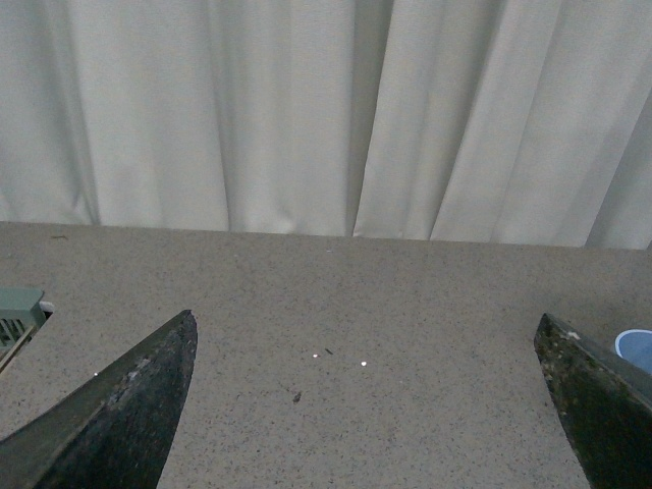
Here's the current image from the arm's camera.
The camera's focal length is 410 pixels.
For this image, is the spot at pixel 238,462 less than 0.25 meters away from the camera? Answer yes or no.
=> no
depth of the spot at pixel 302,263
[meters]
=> about 0.597 meters
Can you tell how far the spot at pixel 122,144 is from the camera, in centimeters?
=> about 57.8 centimeters
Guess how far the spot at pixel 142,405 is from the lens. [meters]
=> about 0.074 meters
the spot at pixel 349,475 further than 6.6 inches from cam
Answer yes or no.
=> yes
